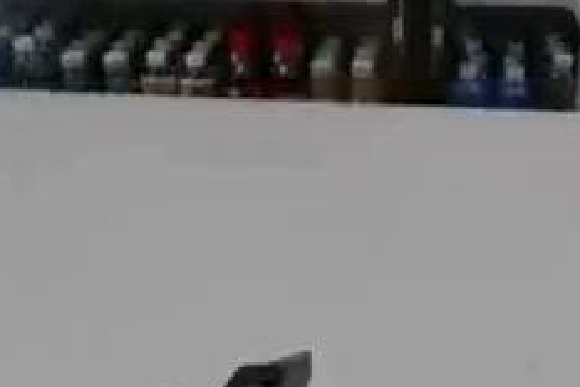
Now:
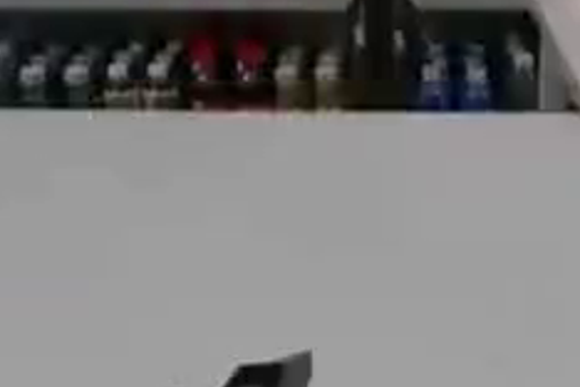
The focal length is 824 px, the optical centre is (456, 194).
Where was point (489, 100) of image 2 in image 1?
[527, 98]
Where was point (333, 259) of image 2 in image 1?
[364, 254]
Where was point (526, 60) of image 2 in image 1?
[566, 60]
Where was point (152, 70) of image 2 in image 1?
[189, 58]
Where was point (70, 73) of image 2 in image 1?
[110, 58]
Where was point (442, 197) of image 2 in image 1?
[478, 195]
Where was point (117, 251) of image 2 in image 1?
[145, 238]
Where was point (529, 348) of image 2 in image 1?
[565, 356]
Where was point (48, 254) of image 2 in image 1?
[76, 238]
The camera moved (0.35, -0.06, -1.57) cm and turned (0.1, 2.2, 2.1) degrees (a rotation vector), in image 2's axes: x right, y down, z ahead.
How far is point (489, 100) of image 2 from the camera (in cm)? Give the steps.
Match in image 1: (527, 98)
Lens distortion: small
Without the rotation = (527, 98) rotated by (-0.1, -2.2, -2.1) degrees = (492, 98)
Parallax in x = 492 - 489 = 3 px, too small to triangulate
Estimated depth: about 145.0 cm
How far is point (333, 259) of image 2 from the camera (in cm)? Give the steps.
Match in image 1: (364, 254)
Lens distortion: small
Without the rotation = (364, 254) rotated by (-0.1, -2.2, -2.1) degrees = (334, 260)
Parallax in x = 334 - 333 = 1 px, too small to triangulate
Estimated depth: about 46.3 cm
